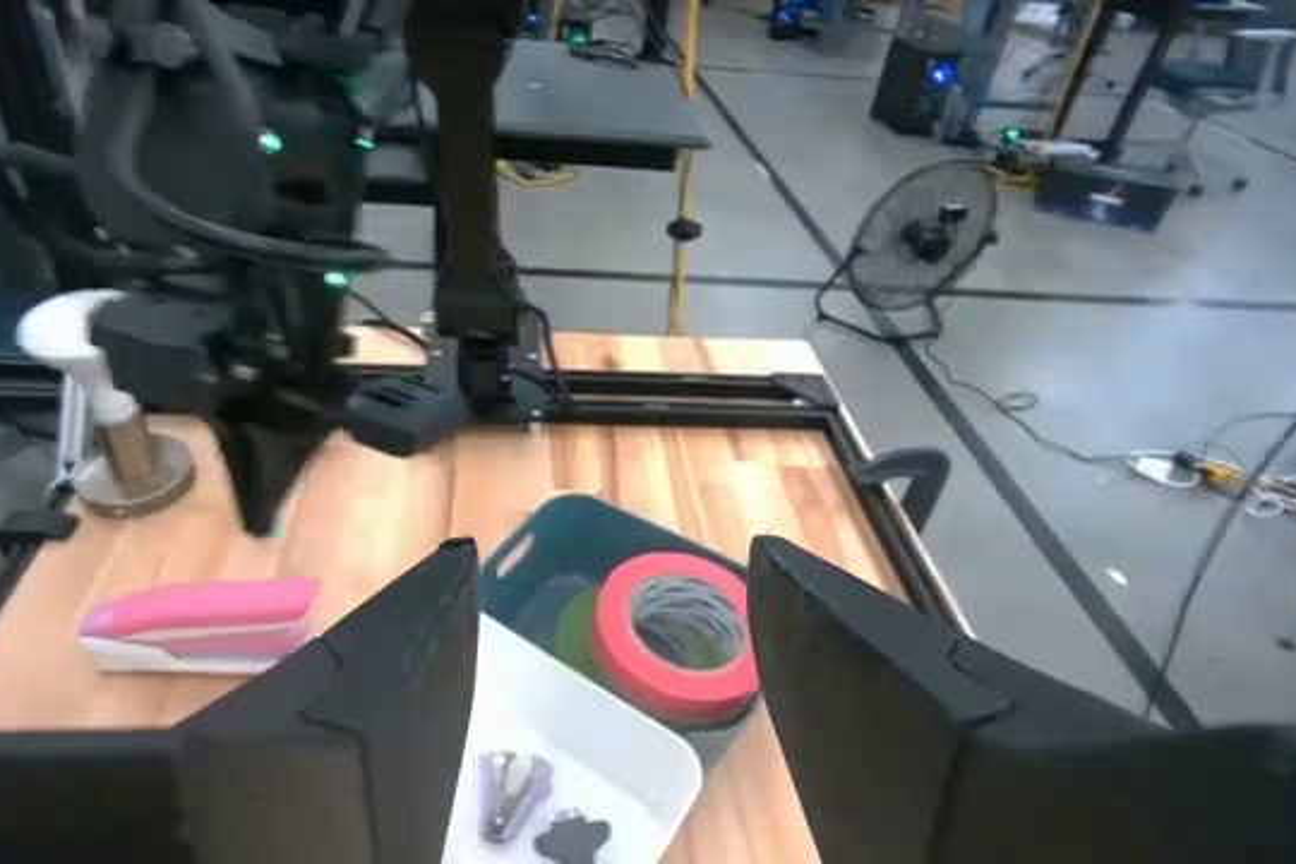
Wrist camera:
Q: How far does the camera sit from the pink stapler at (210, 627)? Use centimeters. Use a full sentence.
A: In this image, the depth of the pink stapler at (210, 627) is roughly 51.7 cm.
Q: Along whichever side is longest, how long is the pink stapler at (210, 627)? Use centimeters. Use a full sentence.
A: In the real world, the longest dimension of the pink stapler at (210, 627) is about 15.9 cm.
